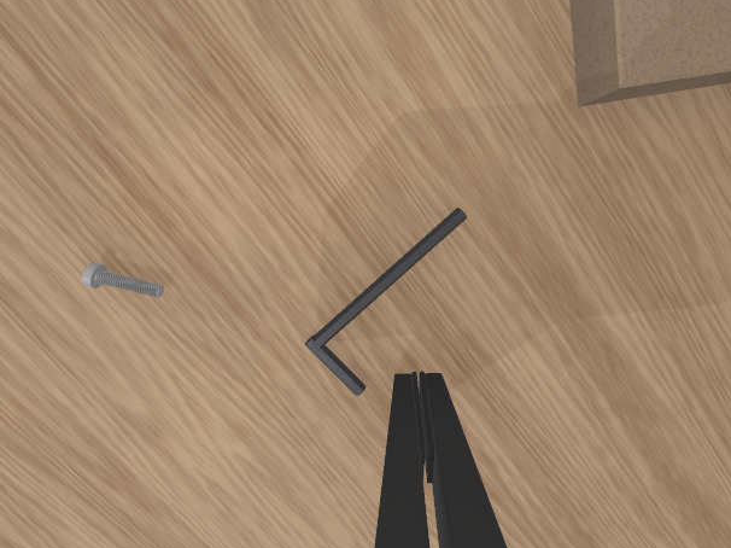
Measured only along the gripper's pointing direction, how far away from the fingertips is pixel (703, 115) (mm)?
approximately 36 mm

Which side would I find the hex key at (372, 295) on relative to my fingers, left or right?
left

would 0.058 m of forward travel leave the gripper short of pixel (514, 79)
no

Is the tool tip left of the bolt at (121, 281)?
no

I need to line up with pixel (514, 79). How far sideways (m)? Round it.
right by 0.03 m

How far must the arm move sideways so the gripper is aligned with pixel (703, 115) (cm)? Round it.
right by 10 cm

